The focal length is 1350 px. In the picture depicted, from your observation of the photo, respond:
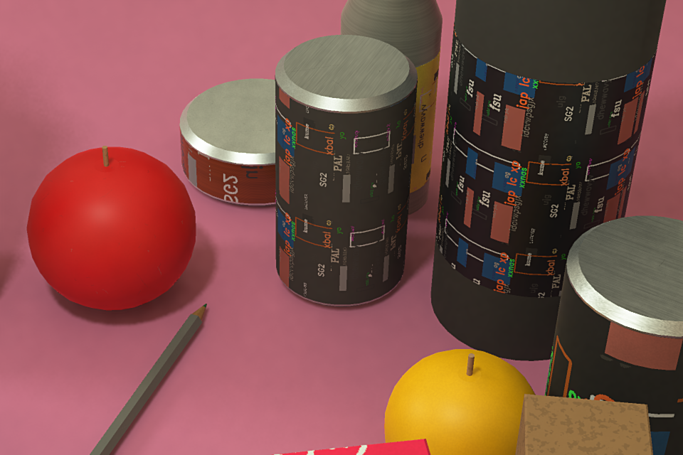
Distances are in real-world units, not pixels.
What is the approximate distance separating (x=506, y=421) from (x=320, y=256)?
0.150m

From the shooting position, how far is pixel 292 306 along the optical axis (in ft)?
2.218

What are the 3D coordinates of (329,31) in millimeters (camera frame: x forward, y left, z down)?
(898, 8, -130)

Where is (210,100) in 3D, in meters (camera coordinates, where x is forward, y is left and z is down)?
(0.761, 0.074, -0.071)

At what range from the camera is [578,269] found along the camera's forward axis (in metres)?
0.531

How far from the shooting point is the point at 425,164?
2.385ft

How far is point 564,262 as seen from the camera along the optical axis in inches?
24.14

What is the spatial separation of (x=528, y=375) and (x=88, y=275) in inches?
8.33

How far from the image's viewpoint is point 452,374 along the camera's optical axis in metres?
0.552

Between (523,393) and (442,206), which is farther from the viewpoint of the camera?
(442,206)

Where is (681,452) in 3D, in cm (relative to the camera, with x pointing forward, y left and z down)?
(54.7, -13.8, 9.1)

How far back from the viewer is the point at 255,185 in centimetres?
72.8

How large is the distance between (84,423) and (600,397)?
0.230m

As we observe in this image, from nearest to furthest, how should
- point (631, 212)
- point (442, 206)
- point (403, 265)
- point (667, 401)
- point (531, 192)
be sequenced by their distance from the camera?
point (667, 401) → point (531, 192) → point (442, 206) → point (403, 265) → point (631, 212)

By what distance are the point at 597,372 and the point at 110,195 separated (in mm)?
239

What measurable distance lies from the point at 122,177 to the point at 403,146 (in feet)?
0.433

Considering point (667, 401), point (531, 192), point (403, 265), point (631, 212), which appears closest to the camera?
point (667, 401)

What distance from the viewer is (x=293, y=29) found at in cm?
89.9

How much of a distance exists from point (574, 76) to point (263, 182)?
0.225 meters

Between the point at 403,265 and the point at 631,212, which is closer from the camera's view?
the point at 403,265

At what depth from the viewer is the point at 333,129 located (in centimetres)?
60.8

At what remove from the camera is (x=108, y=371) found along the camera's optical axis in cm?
63.5
